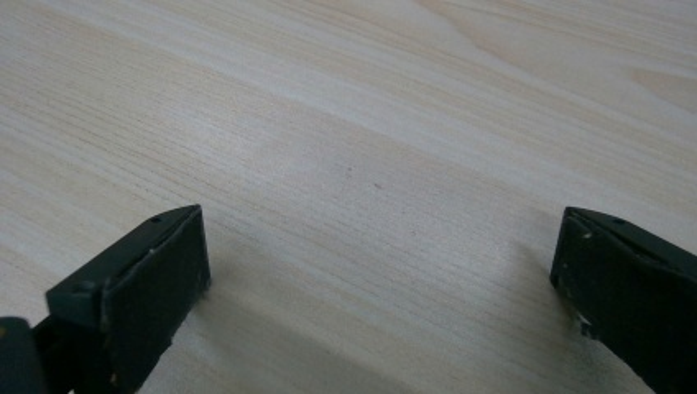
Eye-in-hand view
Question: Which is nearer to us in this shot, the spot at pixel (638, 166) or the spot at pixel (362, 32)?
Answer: The spot at pixel (638, 166)

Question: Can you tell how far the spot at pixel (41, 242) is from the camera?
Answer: Around 10.4cm

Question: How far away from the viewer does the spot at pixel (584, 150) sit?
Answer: Around 11.6cm

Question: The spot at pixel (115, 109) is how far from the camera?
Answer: Around 12.5cm

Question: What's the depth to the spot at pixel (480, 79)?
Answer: Around 13.0cm

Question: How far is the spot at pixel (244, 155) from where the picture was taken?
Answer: Around 11.6cm

